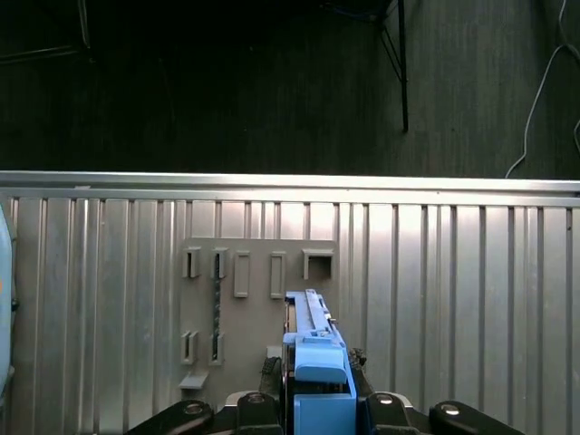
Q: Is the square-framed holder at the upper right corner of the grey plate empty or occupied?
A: The square-framed holder appears to be empty.
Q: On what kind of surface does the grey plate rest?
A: The grey plate rests on a silver, metallic-looking surface with parallel grooves.
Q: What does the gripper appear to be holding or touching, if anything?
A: A light blue object with an elongated, angular form is positioned between the black fingers of the gripper and appears to be held by them.
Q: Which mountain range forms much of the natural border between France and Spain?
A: The Pyrenees form much of the natural border between France and Spain.
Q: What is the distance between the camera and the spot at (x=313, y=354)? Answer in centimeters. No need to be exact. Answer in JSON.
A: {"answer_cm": 13}
